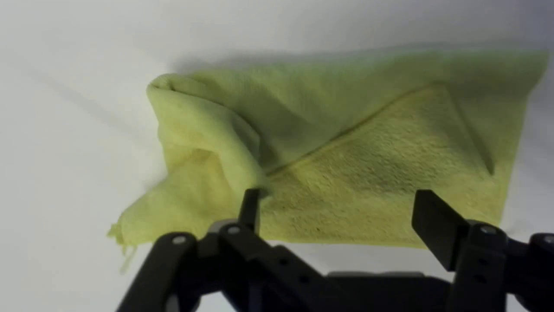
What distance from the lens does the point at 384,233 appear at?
234 mm

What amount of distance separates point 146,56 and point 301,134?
0.407 feet

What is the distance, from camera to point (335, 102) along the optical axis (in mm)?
205

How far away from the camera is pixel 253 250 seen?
101 mm

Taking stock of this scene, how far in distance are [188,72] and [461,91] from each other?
0.18 meters

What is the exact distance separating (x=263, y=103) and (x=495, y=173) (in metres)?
0.16

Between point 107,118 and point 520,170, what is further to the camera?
point 107,118

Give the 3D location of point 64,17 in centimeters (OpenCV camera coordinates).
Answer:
(-15.3, -10.1, 22.8)

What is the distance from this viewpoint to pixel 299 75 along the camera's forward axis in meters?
0.20

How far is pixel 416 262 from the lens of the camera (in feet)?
0.83

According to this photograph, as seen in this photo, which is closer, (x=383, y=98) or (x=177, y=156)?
(x=383, y=98)

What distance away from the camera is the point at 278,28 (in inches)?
8.10

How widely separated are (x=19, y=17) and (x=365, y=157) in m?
0.27

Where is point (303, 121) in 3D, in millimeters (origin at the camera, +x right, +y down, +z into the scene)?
(17, -24, 213)

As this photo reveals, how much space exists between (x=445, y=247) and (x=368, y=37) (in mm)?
131

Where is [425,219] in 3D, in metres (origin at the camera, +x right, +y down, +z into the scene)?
(0.069, 0.029, 0.149)

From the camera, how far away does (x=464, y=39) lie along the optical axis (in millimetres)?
190

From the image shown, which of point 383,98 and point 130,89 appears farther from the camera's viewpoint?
point 130,89

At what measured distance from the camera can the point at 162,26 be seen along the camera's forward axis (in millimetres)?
218

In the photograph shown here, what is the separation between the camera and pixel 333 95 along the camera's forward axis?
0.20 m

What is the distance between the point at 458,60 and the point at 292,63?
10.0 cm
